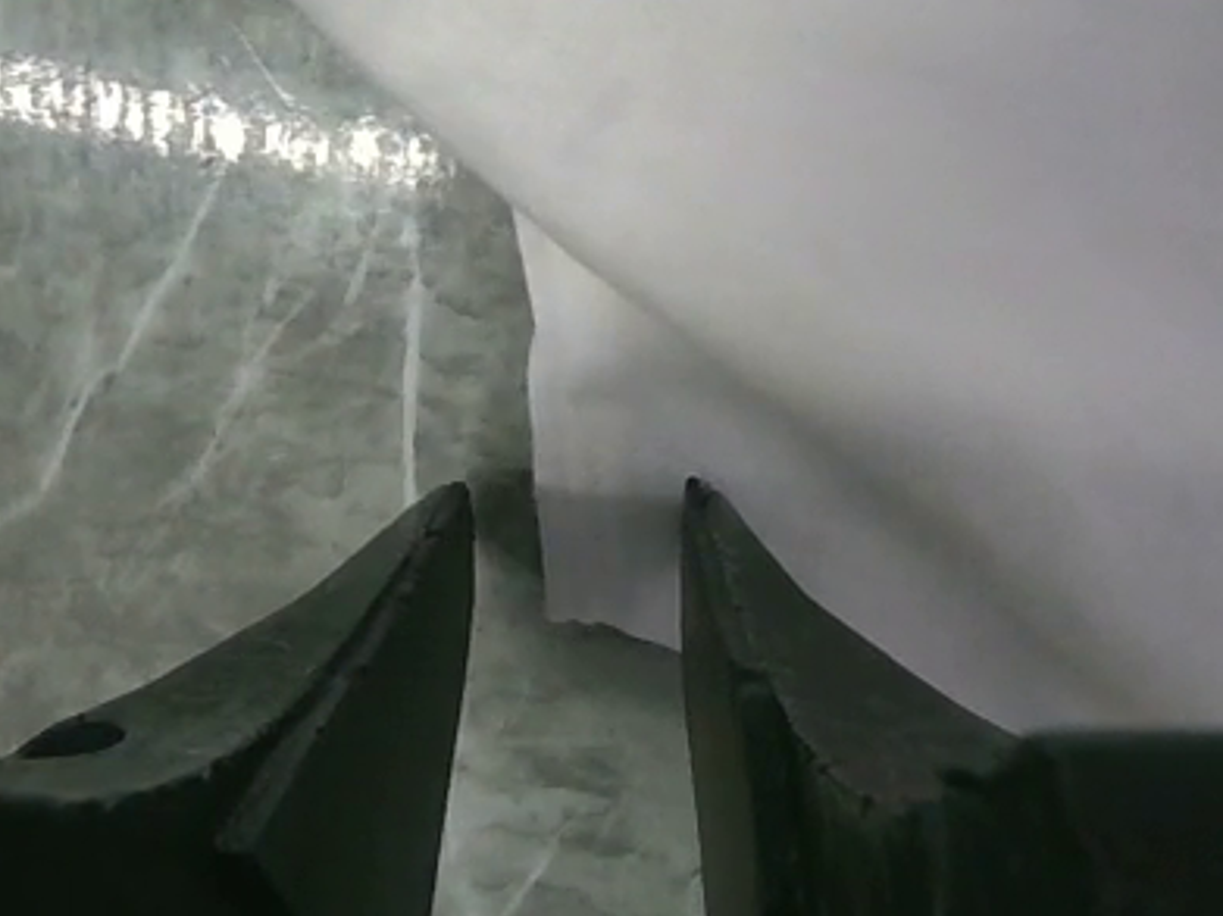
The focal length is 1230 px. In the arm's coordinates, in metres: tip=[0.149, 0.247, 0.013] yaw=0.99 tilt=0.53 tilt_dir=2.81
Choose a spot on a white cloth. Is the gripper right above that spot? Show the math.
White cloth: pixel (1024, 51)
Where the gripper would land: (579, 510)
Offset right in the image ≈ 0.047 m
Offset up in the image ≈ 0.056 m
Image right, in the arm's axes = (cos(yaw), sin(yaw)) = (cos(0.99), sin(0.99)) = (0.549, 0.836)
Image up, in the arm's axes = (-sin(yaw), cos(yaw)) = (-0.836, 0.549)
Move = offset right · image right + offset up · image up = 0.047 · (0.549, 0.836) + 0.056 · (-0.836, 0.549) = (-0.021, 0.070) m
Goal = tip + move = (0.149, 0.247) + (-0.021, 0.070) = (0.128, 0.317) m
Distance to move = √((-0.021)² + 0.070²) = 0.073 m
Lined up (within 0.02 m)? 0.073 ≥ 0.02, so no
